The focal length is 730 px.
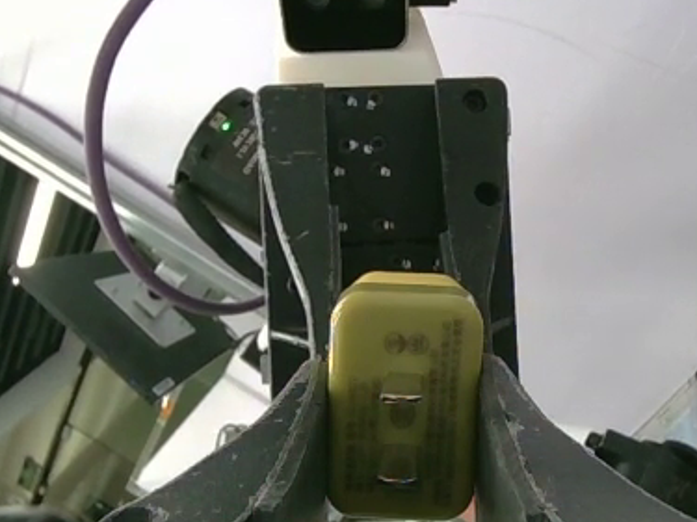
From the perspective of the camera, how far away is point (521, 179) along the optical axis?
75.9 cm

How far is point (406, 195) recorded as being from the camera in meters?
0.220

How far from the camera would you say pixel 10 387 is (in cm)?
406.4

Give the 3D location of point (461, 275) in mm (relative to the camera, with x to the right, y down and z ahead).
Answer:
(32, 4, 204)

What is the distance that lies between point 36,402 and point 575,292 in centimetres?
381.9

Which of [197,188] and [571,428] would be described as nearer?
[197,188]

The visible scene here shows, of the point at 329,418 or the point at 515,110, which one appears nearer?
the point at 329,418

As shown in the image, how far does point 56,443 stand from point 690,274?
420.7 cm

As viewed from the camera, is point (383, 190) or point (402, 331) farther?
point (383, 190)

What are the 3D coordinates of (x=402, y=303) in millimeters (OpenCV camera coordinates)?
(10, 7, 127)

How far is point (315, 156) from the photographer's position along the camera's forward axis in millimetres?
221

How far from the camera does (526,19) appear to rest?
2.258ft

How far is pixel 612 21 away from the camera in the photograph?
660mm

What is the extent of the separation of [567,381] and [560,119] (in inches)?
12.46

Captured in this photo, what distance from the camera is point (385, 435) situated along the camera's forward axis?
0.410 feet

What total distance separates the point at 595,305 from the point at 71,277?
0.600 m

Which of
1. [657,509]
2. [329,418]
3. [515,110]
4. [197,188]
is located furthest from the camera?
[515,110]

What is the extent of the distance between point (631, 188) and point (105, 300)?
1.965ft

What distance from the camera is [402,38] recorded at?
25.2cm

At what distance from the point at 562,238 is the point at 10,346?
366.9 cm

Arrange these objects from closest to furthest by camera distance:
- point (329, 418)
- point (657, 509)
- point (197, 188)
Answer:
1. point (657, 509)
2. point (329, 418)
3. point (197, 188)

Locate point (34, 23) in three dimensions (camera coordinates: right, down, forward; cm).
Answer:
(-36.3, -27.7, 89.0)

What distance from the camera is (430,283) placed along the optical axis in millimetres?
135
